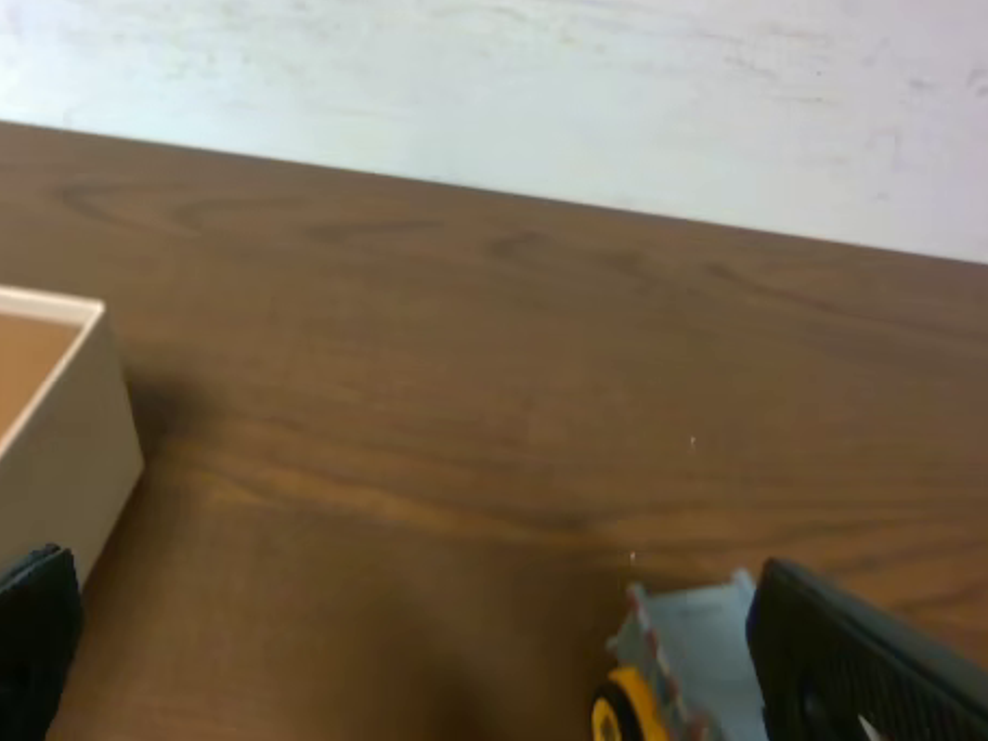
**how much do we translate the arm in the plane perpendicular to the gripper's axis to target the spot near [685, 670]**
right by 0.091 m / down by 0.116 m

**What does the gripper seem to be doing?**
Reaching for an object on the table

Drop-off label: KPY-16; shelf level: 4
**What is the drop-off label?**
The drop-off label is KPY-16.

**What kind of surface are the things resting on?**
A brown wood-grain surface

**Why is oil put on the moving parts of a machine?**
Oil reduces friction and wear between the moving parts.

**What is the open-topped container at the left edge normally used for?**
It is normally used for holding or storing things.

